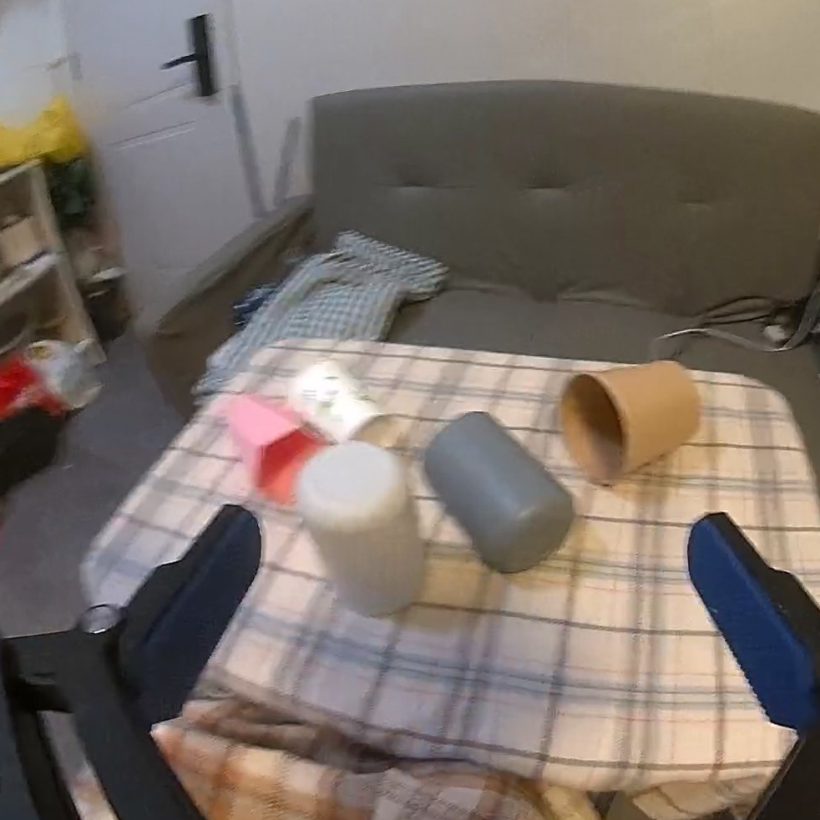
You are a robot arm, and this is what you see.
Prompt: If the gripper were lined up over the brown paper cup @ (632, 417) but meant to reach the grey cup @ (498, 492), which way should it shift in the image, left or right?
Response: Left.

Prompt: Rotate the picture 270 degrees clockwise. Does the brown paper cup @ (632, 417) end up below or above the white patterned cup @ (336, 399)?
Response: Above.

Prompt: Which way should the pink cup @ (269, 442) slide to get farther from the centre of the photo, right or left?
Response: Left.

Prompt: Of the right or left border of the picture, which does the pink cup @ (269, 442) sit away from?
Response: Right.

